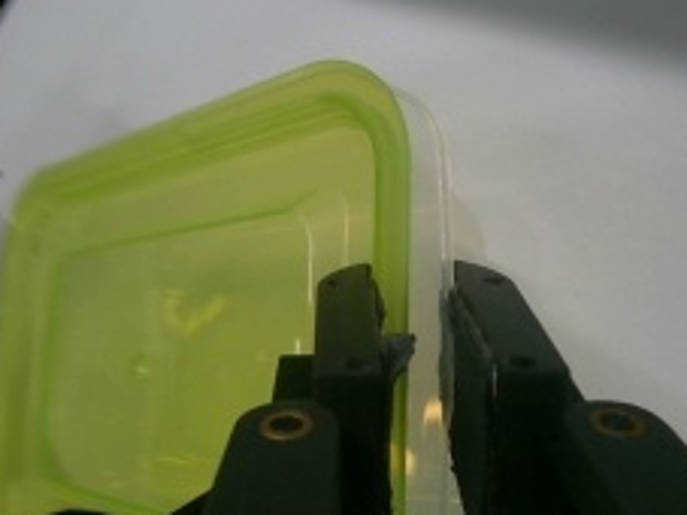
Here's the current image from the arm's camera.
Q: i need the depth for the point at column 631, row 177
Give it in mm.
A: It's about 154 millimetres away.
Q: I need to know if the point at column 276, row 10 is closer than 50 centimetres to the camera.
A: Yes.
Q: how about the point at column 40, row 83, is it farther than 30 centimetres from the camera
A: Yes.
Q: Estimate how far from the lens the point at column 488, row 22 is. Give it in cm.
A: Looks like 20 centimetres.
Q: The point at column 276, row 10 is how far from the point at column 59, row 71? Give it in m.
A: About 0.18 metres.
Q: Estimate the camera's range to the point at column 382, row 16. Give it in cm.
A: It's about 23 centimetres away.
